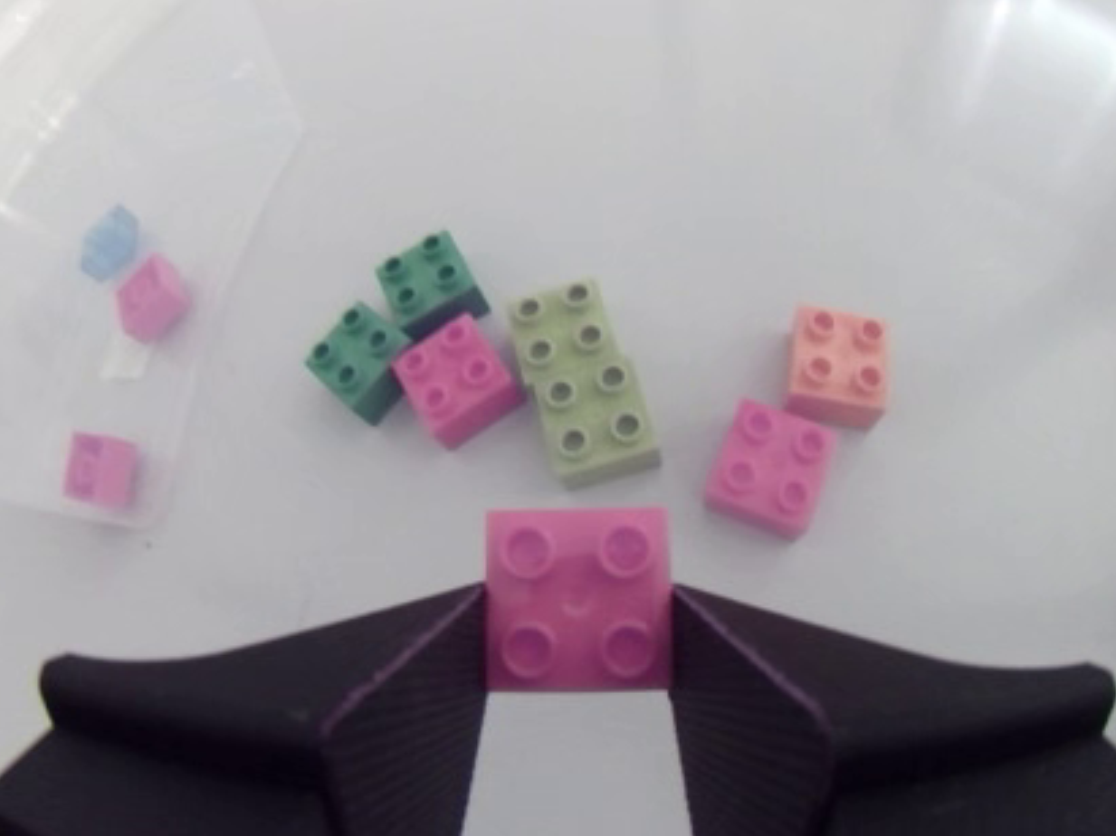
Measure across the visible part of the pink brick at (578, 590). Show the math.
True size ≈ 2.9 cm
Opposite edges: (578, 508), (578, 690)
Size in the image = 690 - 508 = 182 px
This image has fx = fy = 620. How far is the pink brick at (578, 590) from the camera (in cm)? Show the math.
Depth = focal length × true size / size in the image = 620 × 2.9 / 182 = 9.9 cm
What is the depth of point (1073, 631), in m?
0.150
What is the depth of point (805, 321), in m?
0.182
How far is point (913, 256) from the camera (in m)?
0.203
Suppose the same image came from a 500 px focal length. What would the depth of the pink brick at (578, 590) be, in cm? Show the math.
Depth = focal length × true size / size in the image = 500 × 2.9 / 182 = 8.0 cm
